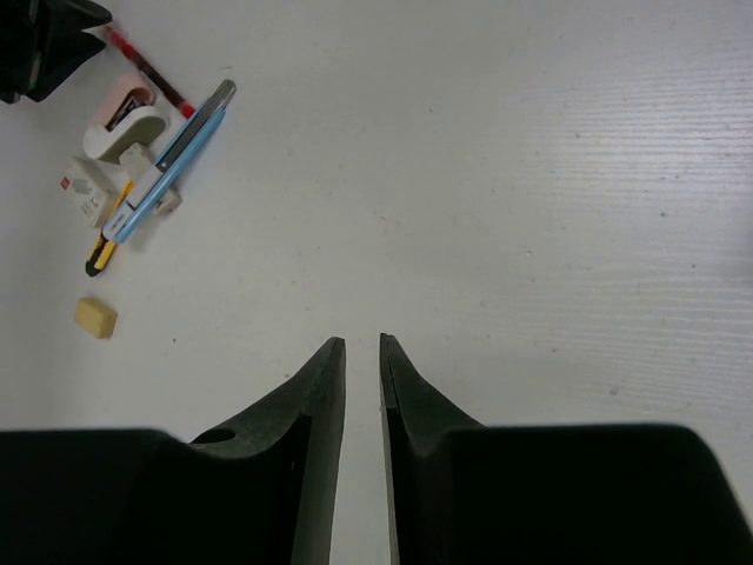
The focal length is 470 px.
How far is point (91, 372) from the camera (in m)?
0.388
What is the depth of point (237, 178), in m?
0.320
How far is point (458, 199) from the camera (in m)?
0.261
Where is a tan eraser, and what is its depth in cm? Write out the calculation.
Location: (95, 317)
Edges: (77, 305), (113, 329)
Size in the image = √((113 - 77)² + (329 - 305)²) = 43 px
True size ≈ 3.6 cm
Distance = focal length × true size / size in the image = 470 × 3.6 / 43 = 39.3 cm
